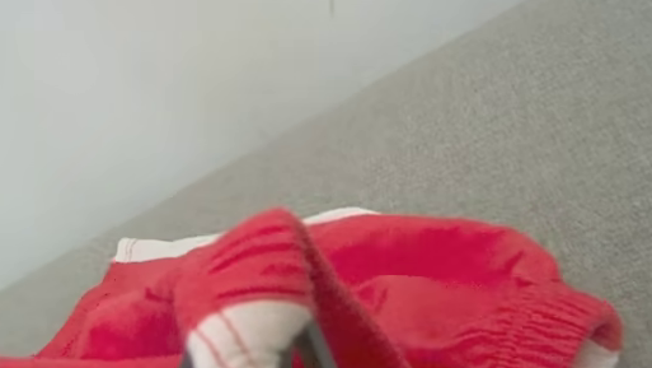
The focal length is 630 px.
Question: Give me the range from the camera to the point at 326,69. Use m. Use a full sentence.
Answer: The point at 326,69 lies at roughly 0.51 m from the camera.

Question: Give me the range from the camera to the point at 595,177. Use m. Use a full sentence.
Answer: The point at 595,177 lies at roughly 0.21 m from the camera.

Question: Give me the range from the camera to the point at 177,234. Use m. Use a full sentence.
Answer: The point at 177,234 lies at roughly 0.35 m from the camera.

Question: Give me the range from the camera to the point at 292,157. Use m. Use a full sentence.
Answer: The point at 292,157 lies at roughly 0.35 m from the camera.

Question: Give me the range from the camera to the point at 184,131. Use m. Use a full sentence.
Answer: The point at 184,131 lies at roughly 0.55 m from the camera.

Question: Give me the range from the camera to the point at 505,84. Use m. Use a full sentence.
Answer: The point at 505,84 lies at roughly 0.28 m from the camera.

